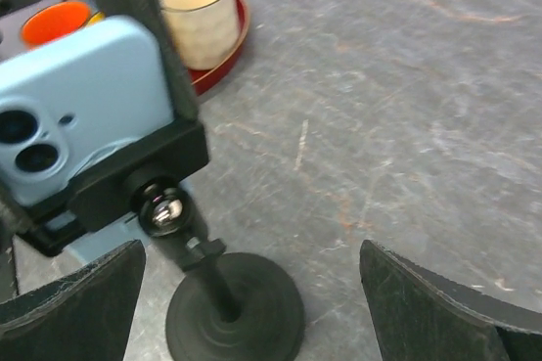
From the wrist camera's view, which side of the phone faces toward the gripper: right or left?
Right.

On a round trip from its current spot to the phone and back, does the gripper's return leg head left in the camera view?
No.

